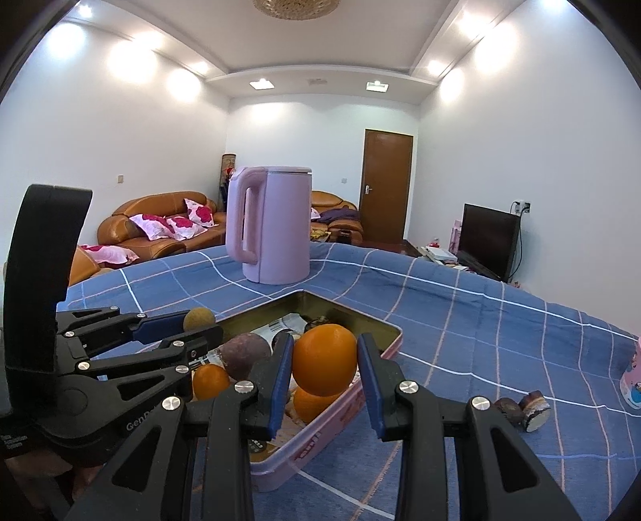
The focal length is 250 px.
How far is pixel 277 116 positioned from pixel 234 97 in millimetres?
1064

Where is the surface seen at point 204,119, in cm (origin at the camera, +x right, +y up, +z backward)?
(-195.1, 258.5, -312.7)

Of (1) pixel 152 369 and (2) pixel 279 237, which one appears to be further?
(2) pixel 279 237

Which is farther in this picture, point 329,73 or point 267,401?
point 329,73

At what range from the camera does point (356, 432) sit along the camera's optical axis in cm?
17.2

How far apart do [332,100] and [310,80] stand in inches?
25.04

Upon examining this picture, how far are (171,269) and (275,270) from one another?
203 millimetres

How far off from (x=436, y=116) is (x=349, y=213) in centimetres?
203.2

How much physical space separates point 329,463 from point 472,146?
8.795ft

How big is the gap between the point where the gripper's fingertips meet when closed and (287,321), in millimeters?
194

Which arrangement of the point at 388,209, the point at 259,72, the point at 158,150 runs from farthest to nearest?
1. the point at 388,209
2. the point at 259,72
3. the point at 158,150

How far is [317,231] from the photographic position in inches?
103.81

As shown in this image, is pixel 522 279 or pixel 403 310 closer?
pixel 403 310

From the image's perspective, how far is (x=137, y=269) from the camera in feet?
1.204

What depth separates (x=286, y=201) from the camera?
1.329ft

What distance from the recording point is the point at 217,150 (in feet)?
12.239

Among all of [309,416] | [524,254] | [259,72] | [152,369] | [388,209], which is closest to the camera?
[152,369]

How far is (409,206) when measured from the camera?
412.7cm

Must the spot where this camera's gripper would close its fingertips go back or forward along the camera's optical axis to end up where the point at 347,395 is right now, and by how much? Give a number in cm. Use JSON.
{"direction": "forward", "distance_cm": 3.0}

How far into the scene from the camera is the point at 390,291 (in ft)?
1.362

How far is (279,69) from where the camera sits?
2678mm

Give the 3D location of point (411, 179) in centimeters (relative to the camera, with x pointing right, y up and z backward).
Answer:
(158.0, 172.6, -396.9)

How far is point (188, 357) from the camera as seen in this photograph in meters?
0.128

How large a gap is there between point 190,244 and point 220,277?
78.71 inches

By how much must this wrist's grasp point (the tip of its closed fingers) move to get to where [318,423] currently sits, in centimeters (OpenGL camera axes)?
(-0.4, -5.6, -0.6)

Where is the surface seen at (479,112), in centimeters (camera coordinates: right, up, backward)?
(150.5, 157.2, -161.4)

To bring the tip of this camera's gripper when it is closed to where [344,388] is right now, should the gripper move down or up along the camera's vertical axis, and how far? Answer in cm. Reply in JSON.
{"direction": "down", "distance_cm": 1.8}
